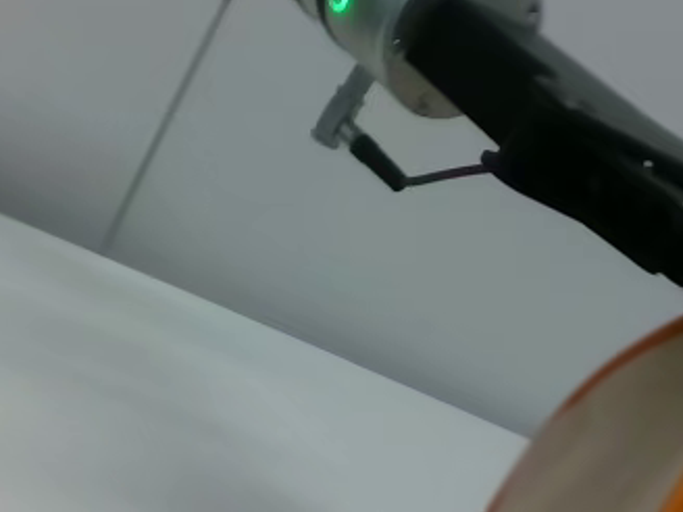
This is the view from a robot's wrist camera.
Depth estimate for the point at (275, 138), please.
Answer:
796 millimeters.
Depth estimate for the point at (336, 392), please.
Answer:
765 millimeters.
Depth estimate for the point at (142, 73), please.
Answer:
761 millimeters.
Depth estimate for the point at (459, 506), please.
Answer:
687 millimeters.
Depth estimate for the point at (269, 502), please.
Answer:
568 millimeters.
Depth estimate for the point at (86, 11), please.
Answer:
742 millimeters.
